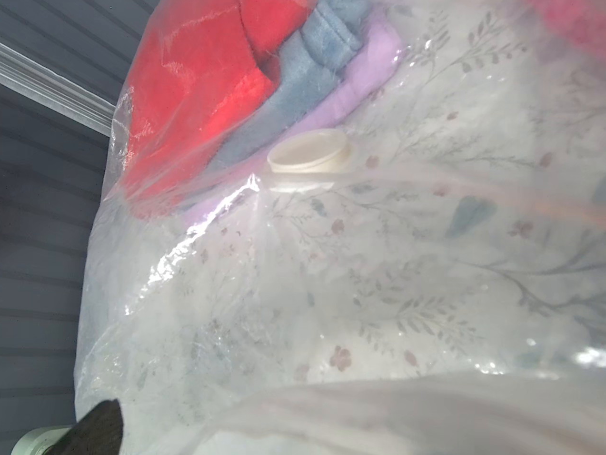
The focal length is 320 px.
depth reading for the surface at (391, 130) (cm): 26.8
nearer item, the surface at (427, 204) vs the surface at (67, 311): surface at (427, 204)
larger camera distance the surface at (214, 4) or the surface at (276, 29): surface at (214, 4)
